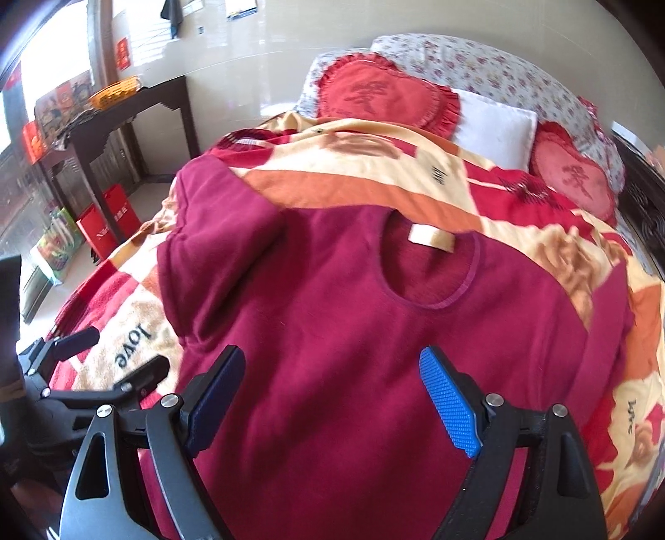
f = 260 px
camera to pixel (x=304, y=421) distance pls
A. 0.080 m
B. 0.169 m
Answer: B
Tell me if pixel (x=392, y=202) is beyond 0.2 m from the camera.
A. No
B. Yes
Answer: B
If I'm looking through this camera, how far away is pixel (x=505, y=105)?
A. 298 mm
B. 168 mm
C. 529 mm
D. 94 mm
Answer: C
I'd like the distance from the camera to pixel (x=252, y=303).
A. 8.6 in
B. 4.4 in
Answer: A
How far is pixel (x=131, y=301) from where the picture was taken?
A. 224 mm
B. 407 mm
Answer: A
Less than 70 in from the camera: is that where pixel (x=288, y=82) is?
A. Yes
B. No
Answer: A
